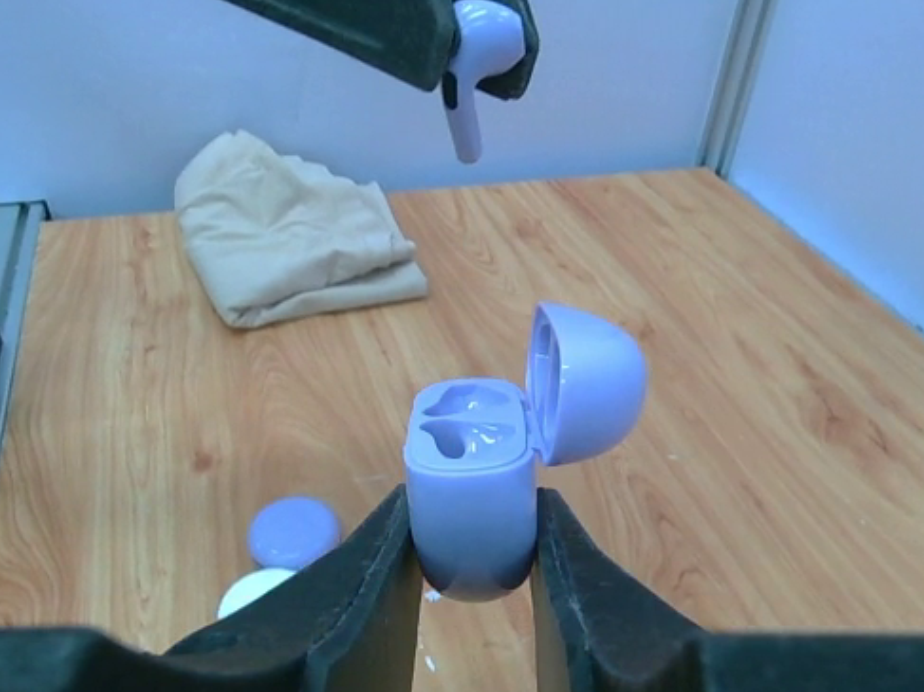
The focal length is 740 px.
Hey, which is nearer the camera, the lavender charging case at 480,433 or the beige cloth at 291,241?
the lavender charging case

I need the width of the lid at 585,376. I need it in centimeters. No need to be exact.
2 cm

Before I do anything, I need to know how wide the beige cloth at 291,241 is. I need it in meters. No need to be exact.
0.18 m

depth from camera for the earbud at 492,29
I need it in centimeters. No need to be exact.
14 cm

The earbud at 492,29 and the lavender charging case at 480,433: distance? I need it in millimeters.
77 mm

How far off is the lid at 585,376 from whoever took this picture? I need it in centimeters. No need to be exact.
11 cm

